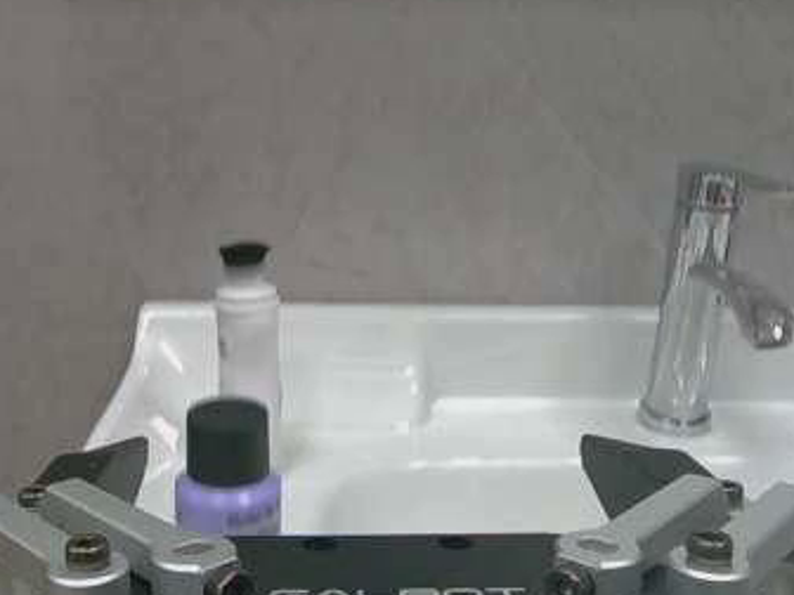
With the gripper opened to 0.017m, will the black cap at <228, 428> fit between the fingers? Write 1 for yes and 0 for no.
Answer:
0
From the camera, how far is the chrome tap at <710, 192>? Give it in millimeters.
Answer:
That's 622mm.
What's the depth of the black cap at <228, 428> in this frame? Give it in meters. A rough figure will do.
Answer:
The camera is 0.36m from the black cap at <228, 428>.
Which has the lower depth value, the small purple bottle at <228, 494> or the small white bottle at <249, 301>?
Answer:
Going with the small purple bottle.
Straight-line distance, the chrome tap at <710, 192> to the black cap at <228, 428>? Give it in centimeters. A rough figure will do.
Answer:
41cm or so.
